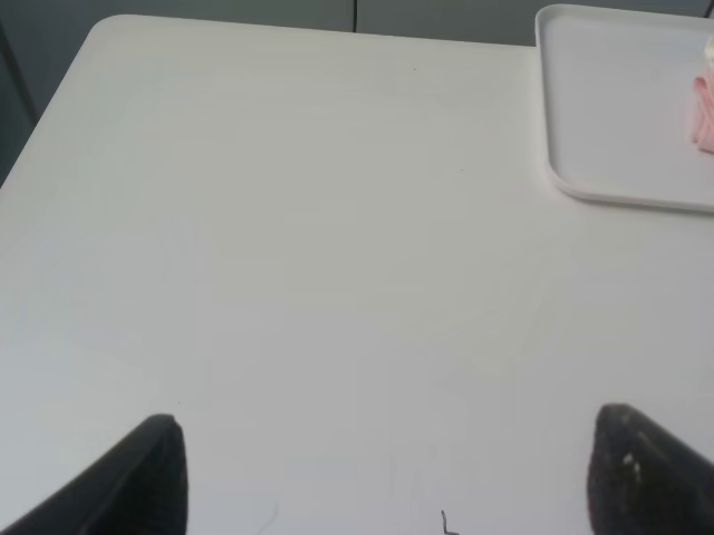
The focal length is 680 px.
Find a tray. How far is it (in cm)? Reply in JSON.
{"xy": [618, 69], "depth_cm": 65.0}
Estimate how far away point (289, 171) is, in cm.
53.3
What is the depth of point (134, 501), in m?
0.089
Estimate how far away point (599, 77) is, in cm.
64.1
